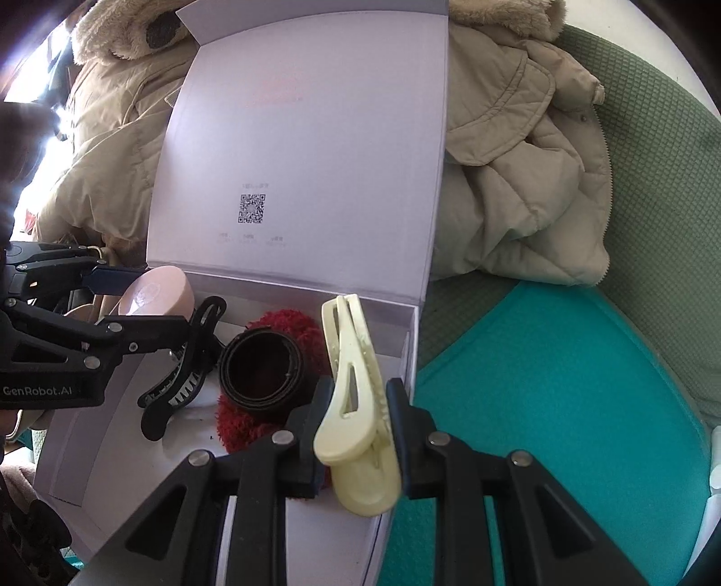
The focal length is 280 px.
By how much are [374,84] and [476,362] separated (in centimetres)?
20.7

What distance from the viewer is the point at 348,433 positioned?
78mm

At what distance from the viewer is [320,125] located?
140mm

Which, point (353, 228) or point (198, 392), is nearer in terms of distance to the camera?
point (353, 228)

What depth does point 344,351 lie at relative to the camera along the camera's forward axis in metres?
0.123

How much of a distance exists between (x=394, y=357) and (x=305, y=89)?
198 millimetres

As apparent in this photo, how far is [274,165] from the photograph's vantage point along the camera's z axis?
5.91 inches

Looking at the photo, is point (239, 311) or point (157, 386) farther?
point (239, 311)

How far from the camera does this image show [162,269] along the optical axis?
0.475 ft

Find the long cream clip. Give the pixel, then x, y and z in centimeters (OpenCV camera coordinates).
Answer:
(354, 383), at (-0.2, 2.8, 10.8)

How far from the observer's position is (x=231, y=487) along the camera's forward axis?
0.201ft

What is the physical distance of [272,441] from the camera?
0.246ft

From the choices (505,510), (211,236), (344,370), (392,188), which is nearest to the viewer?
(505,510)

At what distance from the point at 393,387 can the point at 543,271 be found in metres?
0.221

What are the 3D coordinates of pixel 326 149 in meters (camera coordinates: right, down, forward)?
(-0.019, -0.096, 0.143)

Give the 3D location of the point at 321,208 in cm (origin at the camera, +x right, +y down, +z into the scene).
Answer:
(-2.1, -6.0, 15.1)

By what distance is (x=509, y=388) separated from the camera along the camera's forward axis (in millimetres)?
180

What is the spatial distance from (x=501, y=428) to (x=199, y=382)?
208mm
